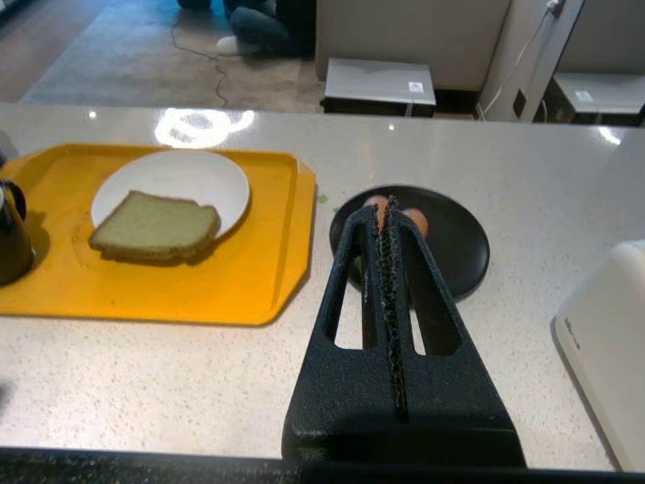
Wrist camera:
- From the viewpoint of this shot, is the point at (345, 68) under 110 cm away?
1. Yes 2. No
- 2
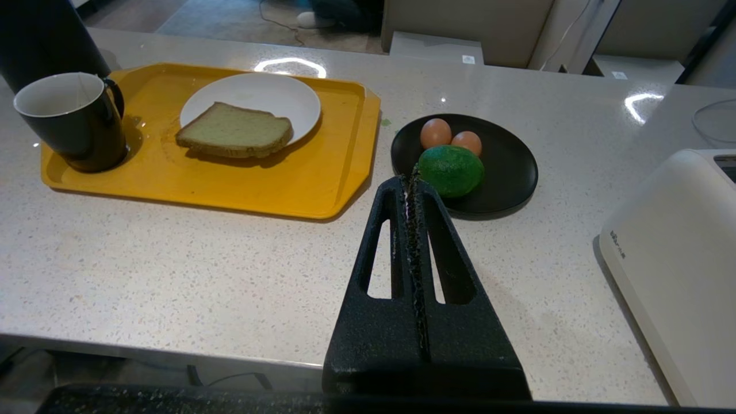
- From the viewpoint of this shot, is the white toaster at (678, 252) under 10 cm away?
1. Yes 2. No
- 2
